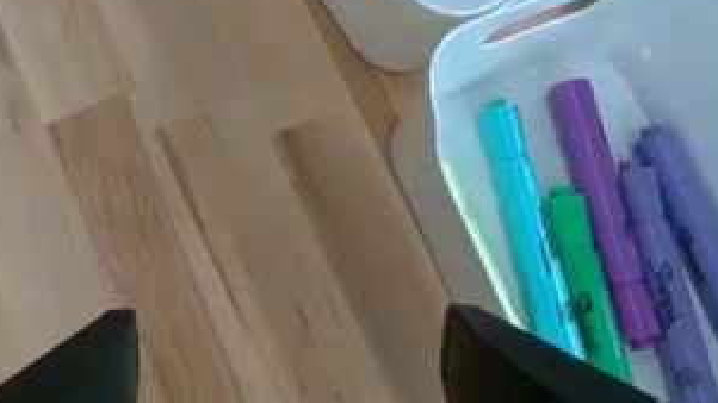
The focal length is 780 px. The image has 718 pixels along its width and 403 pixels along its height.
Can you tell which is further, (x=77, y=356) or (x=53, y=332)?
(x=53, y=332)

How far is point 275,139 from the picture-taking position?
0.347m

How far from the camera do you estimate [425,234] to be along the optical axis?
1.150 feet

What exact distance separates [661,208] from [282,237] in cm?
16.5

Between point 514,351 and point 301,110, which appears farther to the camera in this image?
point 301,110

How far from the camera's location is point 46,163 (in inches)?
12.58

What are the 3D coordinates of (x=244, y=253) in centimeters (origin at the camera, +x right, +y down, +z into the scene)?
(-5.0, 2.3, 33.3)

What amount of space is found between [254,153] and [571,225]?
0.140m

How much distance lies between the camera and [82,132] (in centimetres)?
32.6

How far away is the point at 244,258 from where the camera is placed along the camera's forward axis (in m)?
0.333

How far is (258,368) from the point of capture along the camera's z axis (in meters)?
0.324

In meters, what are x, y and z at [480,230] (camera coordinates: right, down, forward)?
(0.051, 0.012, 0.353)

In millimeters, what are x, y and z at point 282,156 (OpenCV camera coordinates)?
(-35, -20, 347)

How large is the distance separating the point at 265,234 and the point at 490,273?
3.81 inches

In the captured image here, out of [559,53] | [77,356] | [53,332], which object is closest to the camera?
[77,356]

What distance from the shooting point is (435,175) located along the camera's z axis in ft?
1.018

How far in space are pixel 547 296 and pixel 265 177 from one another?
0.423 feet

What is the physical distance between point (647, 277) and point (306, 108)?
16.3cm

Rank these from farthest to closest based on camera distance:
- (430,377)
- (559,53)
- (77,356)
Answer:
(559,53) → (430,377) → (77,356)

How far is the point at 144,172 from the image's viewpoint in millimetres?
330

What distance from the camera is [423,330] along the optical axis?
34.5 centimetres

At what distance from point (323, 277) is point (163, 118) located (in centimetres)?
10.0
